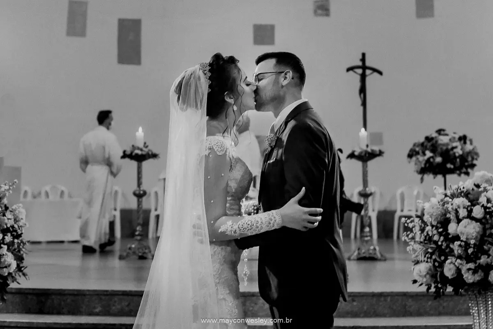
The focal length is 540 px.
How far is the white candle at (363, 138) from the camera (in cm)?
597.7
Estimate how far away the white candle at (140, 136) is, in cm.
603.9
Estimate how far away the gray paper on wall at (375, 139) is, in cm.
965.6
